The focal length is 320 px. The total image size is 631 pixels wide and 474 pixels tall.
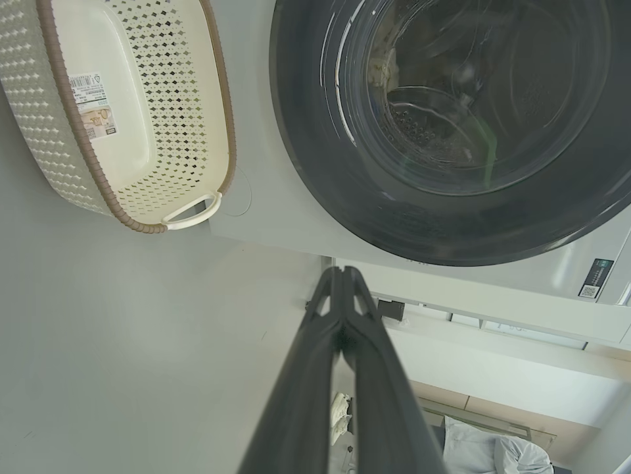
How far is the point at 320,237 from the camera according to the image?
0.536 m

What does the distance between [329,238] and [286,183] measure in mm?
113

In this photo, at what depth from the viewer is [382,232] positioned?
0.451 meters

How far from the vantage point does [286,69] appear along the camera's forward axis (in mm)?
409

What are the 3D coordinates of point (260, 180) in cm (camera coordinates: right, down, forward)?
(-8.7, -8.9, 52.0)

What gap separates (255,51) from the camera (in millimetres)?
436

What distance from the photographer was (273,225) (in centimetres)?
55.3

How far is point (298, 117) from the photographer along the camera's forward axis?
0.437 m

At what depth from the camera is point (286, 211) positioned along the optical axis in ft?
1.748

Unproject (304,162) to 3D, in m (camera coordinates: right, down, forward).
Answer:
(-0.015, -0.102, 0.448)

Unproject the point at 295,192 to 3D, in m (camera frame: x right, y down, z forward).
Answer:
(-0.031, -0.070, 0.513)

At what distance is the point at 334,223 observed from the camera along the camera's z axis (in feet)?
1.691

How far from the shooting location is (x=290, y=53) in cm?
40.2
